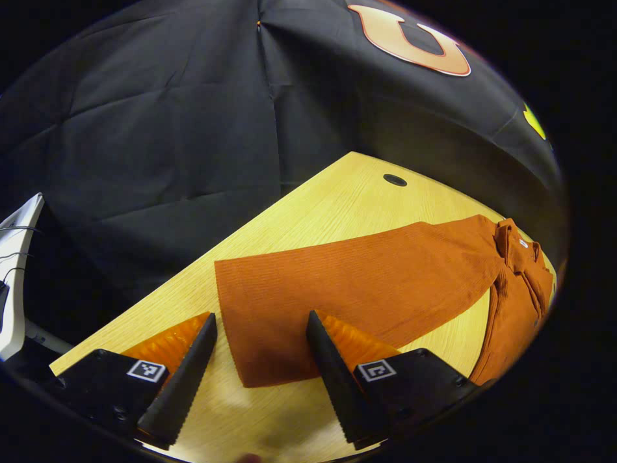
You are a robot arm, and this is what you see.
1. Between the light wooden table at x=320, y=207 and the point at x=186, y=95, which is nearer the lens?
the light wooden table at x=320, y=207
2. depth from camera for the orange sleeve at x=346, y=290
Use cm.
roughly 18.5 cm
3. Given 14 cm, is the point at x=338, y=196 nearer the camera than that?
no
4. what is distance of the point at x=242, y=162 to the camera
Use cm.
roughly 53.3 cm
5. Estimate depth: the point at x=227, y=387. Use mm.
roughly 96 mm
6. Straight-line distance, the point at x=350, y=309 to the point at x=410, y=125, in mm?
roughly 516 mm
